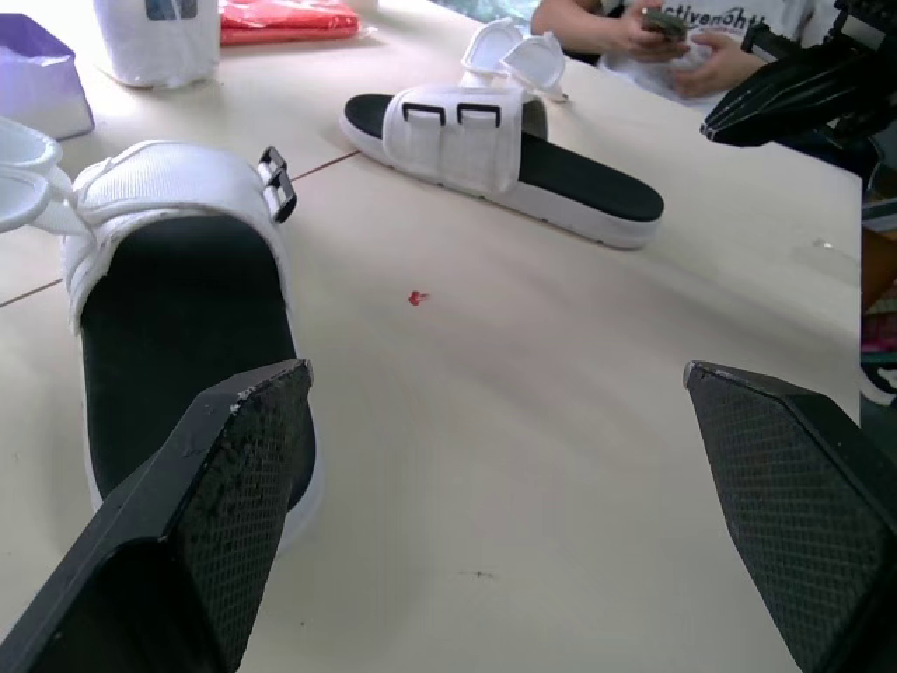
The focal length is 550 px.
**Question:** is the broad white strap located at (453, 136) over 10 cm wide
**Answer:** No

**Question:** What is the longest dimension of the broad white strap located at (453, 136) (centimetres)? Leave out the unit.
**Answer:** 9.6

